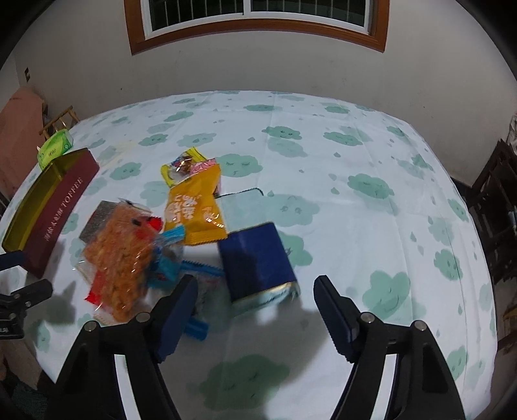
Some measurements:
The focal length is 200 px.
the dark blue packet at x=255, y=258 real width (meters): 0.054
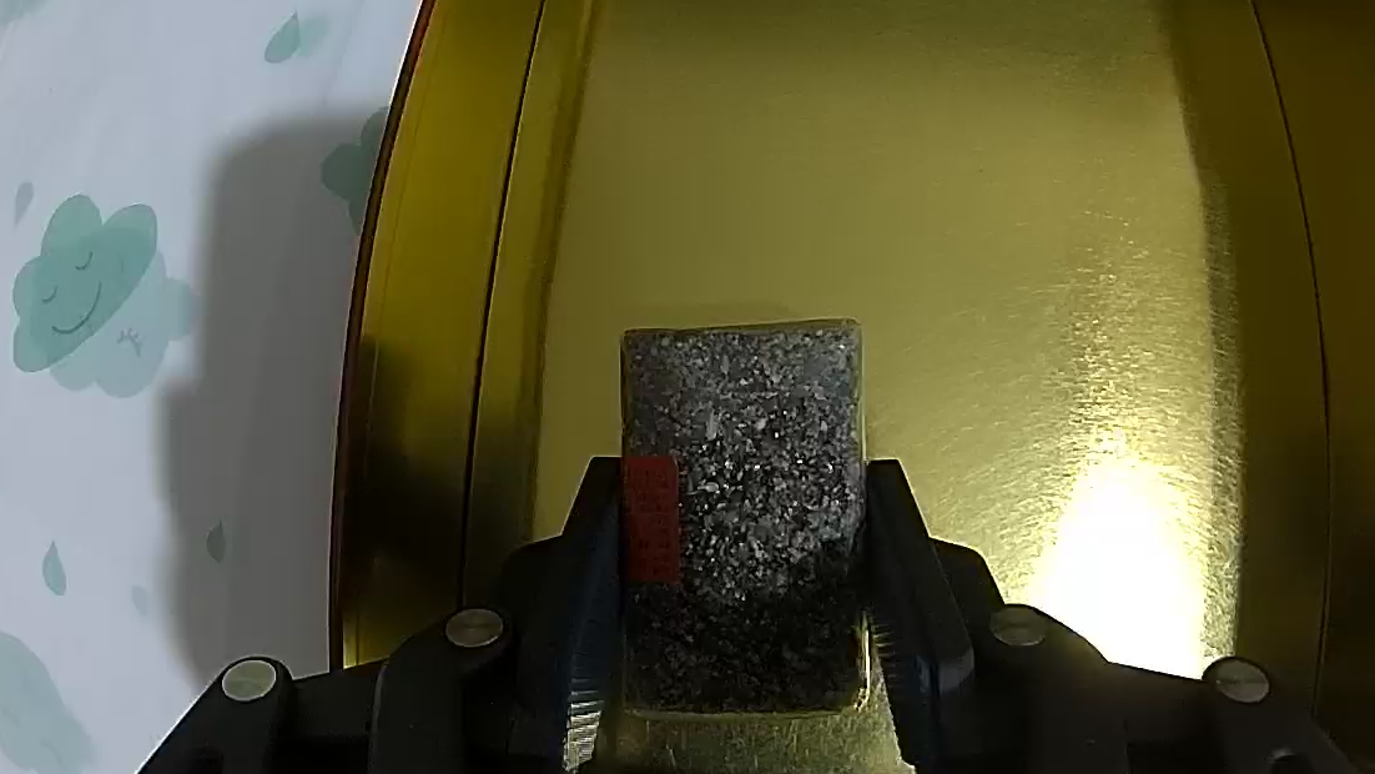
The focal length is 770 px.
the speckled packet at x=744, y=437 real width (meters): 0.033
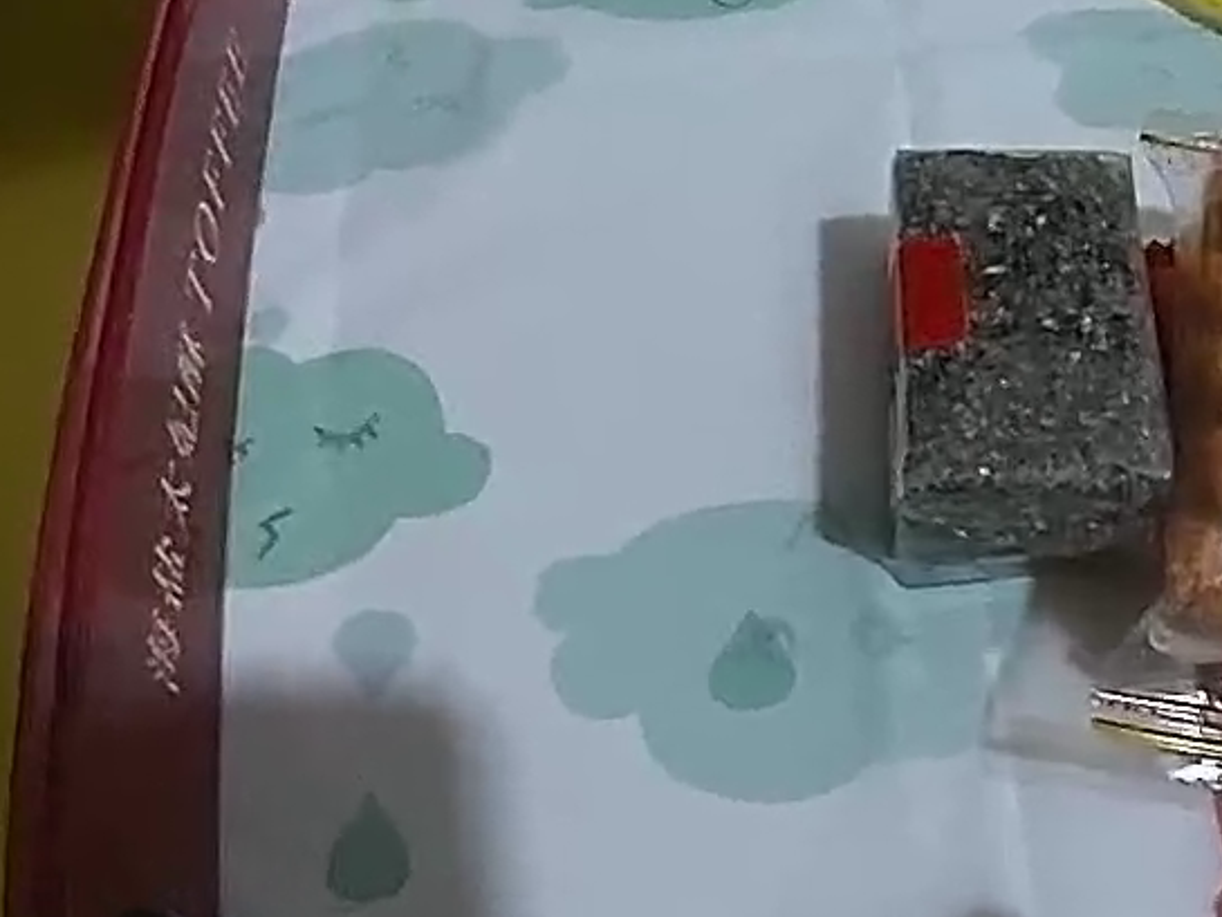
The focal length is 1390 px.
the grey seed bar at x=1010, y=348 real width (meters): 0.036
